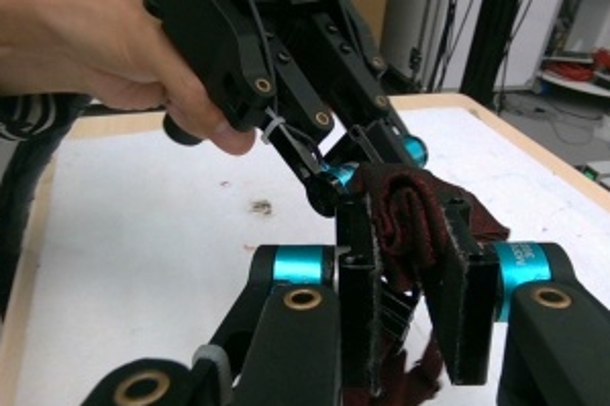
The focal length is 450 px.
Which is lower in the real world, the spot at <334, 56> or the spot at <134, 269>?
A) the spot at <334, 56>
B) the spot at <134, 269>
B)
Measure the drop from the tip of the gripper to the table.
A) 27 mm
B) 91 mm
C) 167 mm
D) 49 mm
C)
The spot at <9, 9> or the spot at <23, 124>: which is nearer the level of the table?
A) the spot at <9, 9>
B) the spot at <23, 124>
B)
